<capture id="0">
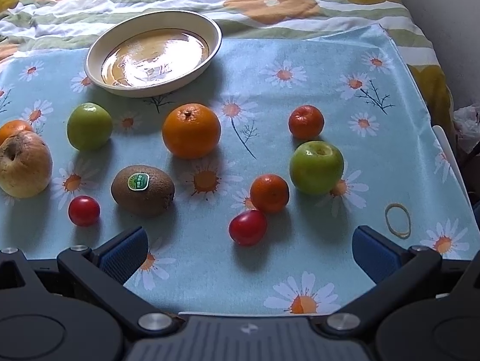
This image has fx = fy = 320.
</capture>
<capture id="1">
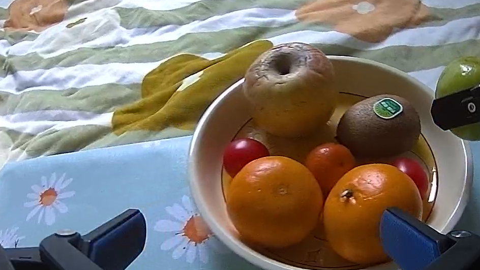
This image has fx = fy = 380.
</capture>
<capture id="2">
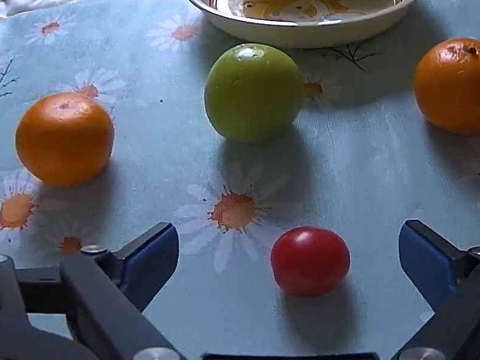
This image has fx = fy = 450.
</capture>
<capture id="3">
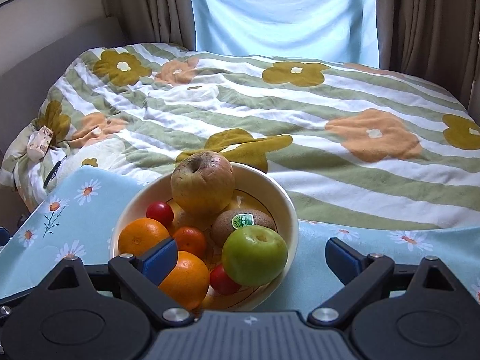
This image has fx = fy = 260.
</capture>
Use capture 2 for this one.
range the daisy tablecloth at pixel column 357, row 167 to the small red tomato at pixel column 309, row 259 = 7.6cm
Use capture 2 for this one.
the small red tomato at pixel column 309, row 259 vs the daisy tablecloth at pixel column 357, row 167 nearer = The small red tomato
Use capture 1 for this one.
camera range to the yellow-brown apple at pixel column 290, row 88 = 25.7cm
